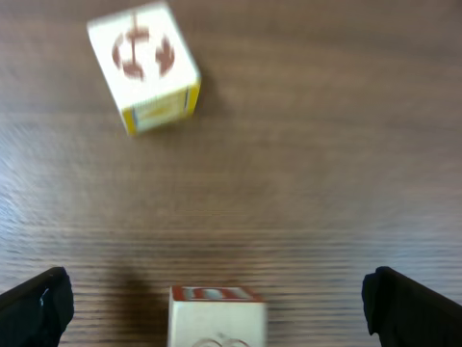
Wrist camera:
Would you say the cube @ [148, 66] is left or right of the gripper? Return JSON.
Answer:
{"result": "left"}
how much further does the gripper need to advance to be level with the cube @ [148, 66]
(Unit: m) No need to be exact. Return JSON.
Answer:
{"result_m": 0.04}
